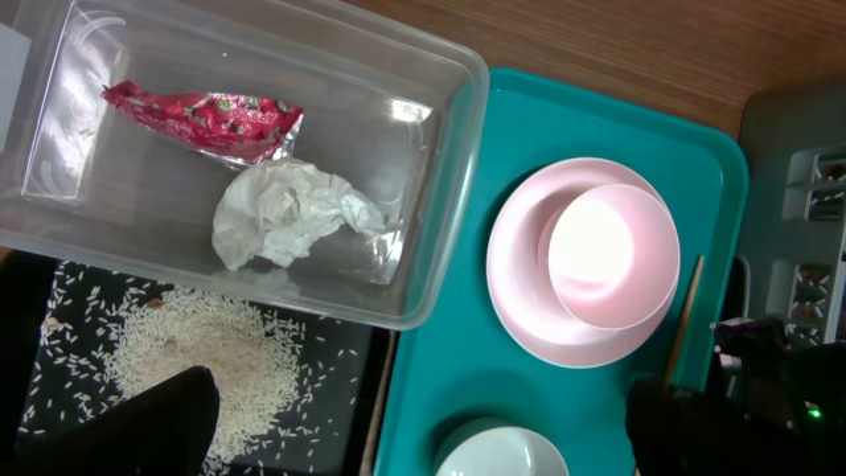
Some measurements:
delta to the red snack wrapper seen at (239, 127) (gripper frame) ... Left by 14cm, up by 1cm, forward by 26cm.
